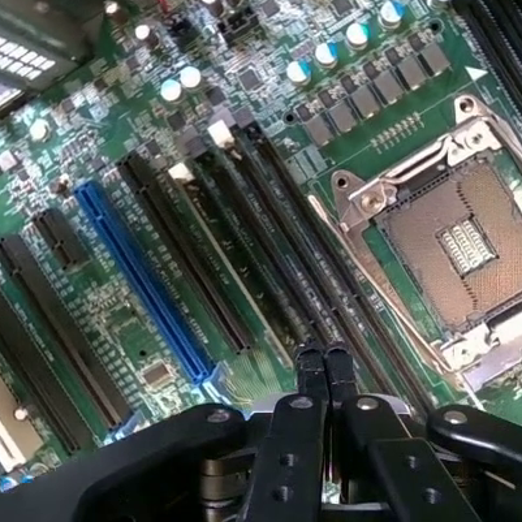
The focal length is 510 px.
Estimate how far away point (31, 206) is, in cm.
21.0
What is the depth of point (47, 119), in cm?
20.8
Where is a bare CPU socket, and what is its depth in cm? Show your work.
Pixel: (465, 244)
Endpoints: (429, 185), (507, 306)
Span in pixels = √((507 - 429)² + (306 - 185)²) = 144 px
Real span ≈ 5.7 cm
Distance from the camera = focal length · real span / span in pixels = 510 · 5.7 / 144 = 20.2 cm
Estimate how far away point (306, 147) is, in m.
0.203
